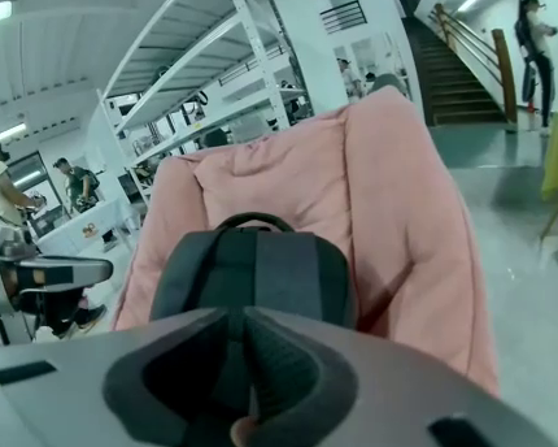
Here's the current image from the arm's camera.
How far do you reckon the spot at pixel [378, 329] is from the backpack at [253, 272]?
0.199 m

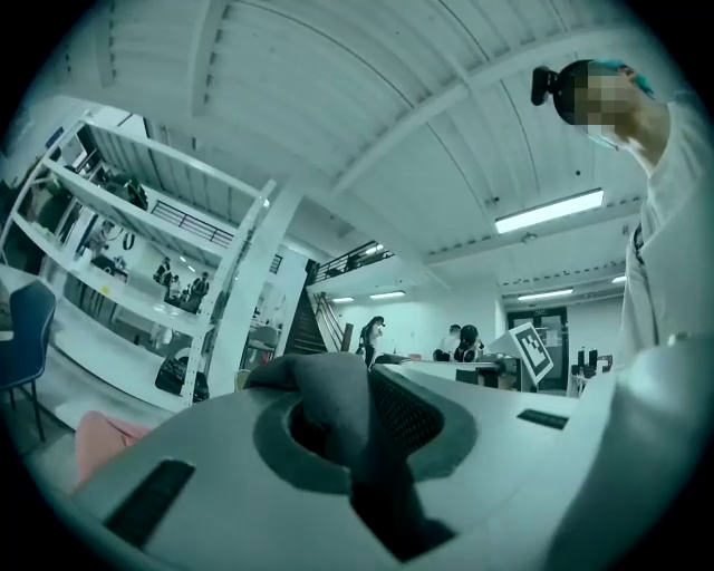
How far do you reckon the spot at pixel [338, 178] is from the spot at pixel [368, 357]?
3.149 m

